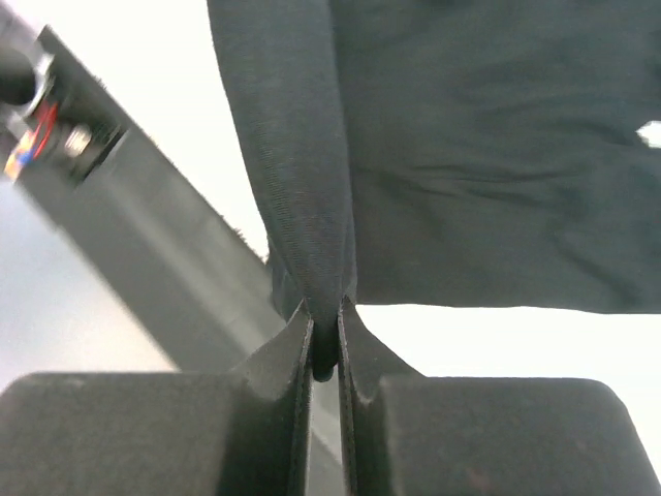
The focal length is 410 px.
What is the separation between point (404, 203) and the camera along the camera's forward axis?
0.976 feet

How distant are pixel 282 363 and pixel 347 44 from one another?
0.279m

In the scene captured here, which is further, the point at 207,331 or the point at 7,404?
the point at 207,331

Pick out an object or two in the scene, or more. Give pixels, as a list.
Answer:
- shirt (310, 186)

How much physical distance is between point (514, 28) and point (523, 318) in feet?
0.659

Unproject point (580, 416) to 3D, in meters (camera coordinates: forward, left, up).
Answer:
(0.032, -0.020, -0.013)

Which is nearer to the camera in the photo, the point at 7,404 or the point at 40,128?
the point at 7,404

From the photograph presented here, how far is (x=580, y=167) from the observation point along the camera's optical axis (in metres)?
0.268

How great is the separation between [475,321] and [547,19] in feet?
0.700

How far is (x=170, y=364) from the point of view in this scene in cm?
34.7

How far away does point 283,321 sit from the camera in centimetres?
32.2

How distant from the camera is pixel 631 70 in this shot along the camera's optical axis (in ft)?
0.861

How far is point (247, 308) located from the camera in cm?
32.9

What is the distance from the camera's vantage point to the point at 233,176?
327 millimetres

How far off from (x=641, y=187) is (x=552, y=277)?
80 millimetres

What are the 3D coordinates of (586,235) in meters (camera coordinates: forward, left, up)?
(0.271, -0.172, 0.012)

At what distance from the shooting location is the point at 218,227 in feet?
1.090

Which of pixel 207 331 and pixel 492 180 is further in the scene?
pixel 207 331
